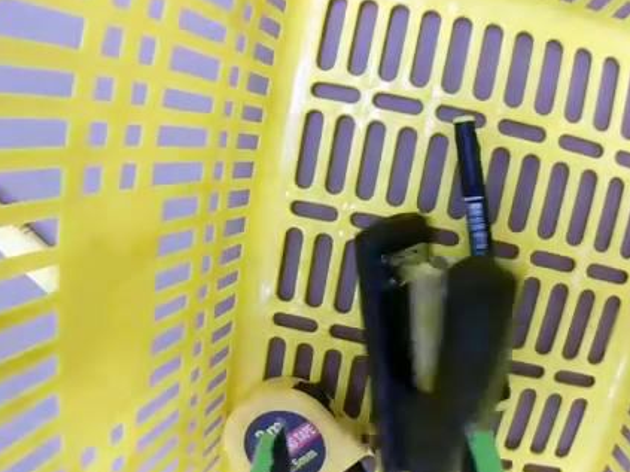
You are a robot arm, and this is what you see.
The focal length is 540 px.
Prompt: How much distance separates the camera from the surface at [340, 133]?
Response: The depth is 23.7 cm.

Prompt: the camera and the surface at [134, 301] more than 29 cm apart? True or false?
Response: False.

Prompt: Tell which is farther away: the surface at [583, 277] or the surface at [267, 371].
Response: My answer is the surface at [267, 371].

